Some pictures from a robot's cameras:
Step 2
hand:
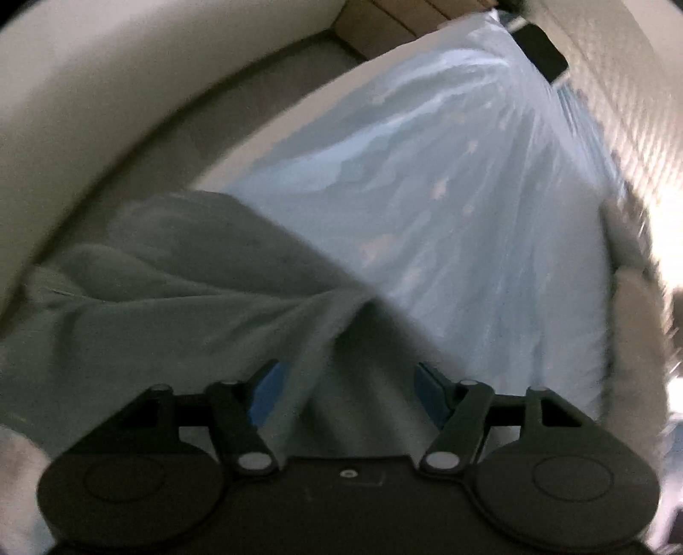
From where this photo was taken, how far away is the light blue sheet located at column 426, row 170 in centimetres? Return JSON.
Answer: {"value_cm": 36.1}
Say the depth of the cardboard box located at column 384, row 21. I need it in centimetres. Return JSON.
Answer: {"value_cm": 83.8}
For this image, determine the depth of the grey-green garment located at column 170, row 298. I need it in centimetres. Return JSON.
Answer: {"value_cm": 19.9}
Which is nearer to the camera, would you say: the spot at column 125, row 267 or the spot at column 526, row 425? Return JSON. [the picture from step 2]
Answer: {"value": "spot at column 526, row 425"}
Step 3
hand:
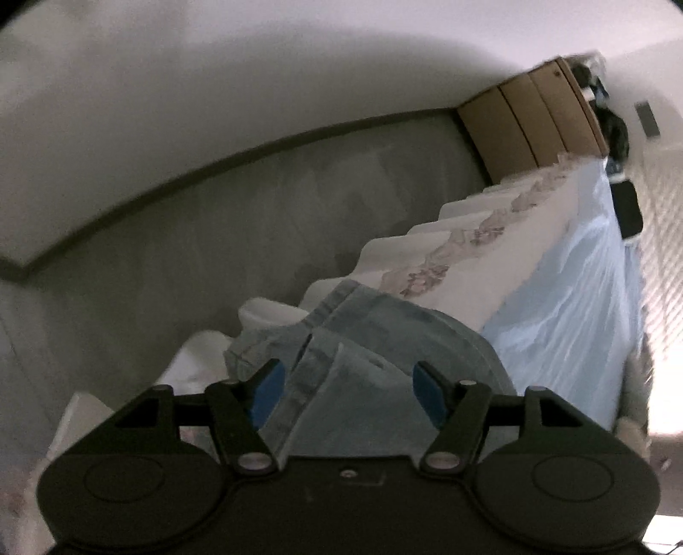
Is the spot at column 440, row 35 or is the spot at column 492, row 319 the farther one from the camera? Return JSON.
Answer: {"value": "spot at column 440, row 35"}
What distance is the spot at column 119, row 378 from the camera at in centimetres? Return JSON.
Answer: {"value_cm": 53.7}
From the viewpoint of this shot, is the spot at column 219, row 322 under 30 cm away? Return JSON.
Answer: {"value": false}
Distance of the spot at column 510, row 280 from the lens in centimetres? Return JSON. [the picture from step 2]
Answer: {"value_cm": 40.3}
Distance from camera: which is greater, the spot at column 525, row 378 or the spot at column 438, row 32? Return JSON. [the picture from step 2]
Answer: {"value": "spot at column 438, row 32"}
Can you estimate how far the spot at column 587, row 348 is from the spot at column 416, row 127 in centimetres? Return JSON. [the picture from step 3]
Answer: {"value_cm": 94.0}
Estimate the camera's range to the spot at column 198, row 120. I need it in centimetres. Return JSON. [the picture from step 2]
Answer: {"value_cm": 76.4}
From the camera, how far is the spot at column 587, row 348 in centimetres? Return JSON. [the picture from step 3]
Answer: {"value_cm": 46.1}
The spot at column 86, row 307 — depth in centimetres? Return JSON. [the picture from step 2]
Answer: {"value_cm": 17.4}
